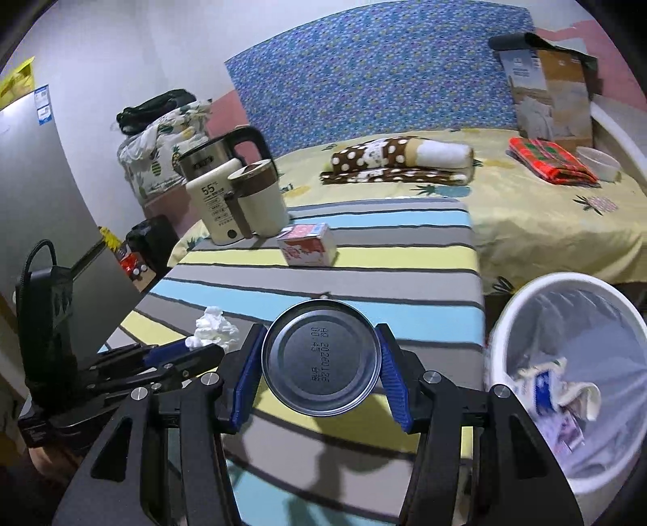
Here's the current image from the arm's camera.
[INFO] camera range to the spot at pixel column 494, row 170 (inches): 23.5
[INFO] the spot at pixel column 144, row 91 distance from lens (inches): 38.0
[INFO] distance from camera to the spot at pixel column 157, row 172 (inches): 38.8
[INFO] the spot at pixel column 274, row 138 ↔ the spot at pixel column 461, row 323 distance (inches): 62.6
